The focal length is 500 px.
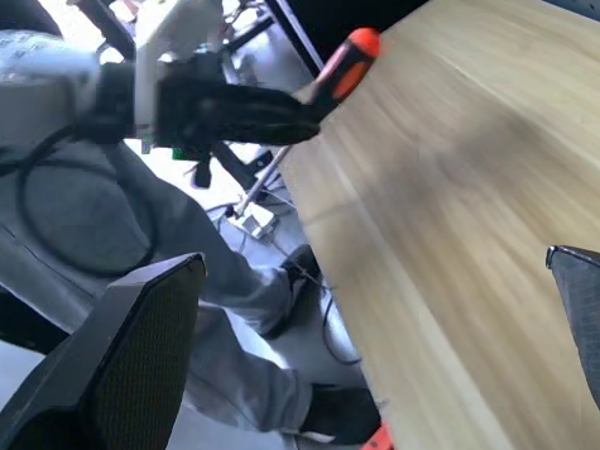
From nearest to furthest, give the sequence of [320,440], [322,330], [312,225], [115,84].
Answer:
[115,84], [312,225], [320,440], [322,330]

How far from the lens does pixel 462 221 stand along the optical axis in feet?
1.079

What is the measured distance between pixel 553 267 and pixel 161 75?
0.241m

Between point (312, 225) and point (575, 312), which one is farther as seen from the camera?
point (312, 225)

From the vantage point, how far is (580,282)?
0.089m

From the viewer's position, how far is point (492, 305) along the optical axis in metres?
0.280

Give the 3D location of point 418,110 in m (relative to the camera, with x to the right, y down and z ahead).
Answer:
(0.105, -0.101, 0.433)

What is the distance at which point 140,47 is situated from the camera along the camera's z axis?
269 mm

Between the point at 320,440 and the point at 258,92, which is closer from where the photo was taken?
the point at 258,92

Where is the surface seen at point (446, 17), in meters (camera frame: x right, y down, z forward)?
(0.155, -0.220, 0.514)

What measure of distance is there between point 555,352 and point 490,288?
52 mm

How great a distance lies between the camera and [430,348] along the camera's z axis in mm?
284

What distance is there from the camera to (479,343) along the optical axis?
271mm

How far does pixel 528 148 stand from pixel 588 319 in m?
0.284

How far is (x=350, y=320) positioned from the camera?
1.072ft

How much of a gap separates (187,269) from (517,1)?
48.7cm

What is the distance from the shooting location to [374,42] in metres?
0.310

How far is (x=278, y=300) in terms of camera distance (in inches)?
46.90

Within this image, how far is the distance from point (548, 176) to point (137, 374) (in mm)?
309

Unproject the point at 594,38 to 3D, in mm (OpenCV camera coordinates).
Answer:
(232, -147, 374)

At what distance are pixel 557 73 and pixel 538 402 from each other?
0.257 meters

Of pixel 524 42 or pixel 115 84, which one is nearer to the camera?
pixel 115 84

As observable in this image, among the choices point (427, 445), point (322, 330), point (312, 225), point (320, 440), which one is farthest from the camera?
point (322, 330)
